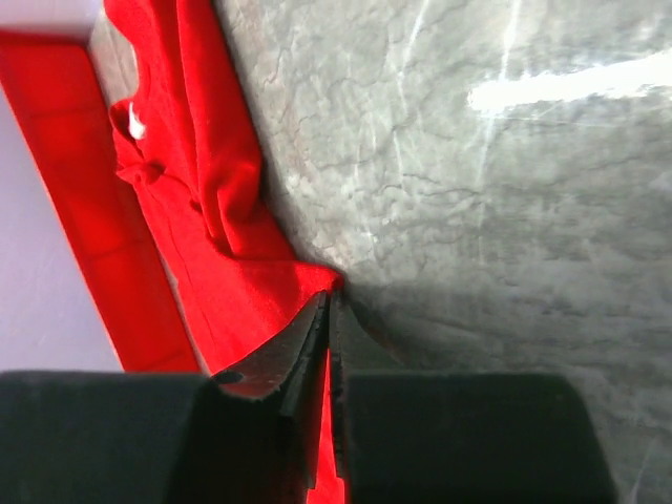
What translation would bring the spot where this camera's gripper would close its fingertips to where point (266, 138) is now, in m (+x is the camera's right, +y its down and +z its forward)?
(-0.024, -0.061, 0.007)

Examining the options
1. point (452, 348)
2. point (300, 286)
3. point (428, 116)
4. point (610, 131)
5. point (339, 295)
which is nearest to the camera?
point (610, 131)

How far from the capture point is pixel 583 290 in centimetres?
7.5

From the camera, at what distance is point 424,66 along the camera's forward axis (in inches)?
3.40

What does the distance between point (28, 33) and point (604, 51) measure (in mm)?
472

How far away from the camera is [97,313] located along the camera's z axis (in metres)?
0.692

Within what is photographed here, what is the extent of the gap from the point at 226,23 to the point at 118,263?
36.6 centimetres

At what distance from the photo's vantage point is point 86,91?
405 mm

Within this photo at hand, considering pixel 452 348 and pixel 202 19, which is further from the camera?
pixel 202 19

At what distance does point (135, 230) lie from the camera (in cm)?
45.2

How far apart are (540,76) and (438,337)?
70 mm

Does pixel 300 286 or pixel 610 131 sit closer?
pixel 610 131

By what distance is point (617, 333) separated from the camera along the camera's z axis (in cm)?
7.2

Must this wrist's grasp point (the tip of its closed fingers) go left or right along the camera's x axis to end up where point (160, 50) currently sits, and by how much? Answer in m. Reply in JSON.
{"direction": "left", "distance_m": 0.065}

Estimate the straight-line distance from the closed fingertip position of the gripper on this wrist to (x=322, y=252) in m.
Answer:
0.018

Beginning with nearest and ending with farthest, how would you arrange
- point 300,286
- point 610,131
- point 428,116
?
point 610,131
point 428,116
point 300,286

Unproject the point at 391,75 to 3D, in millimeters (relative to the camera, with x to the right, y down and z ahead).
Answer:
(11, -40, 95)

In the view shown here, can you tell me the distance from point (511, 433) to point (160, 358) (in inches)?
20.38

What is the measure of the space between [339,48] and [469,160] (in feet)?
0.156

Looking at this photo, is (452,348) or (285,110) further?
(285,110)

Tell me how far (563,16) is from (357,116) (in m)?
0.056

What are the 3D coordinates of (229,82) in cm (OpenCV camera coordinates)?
(-4.2, -6.2, 15.2)

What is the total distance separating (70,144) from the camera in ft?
1.315

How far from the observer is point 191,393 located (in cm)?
3.6

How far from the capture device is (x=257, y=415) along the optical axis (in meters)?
0.047

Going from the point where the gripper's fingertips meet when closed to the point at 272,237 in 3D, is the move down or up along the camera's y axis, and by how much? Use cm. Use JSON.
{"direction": "up", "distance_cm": 2.3}

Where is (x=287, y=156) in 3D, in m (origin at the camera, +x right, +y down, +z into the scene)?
(-0.020, -0.033, 0.148)
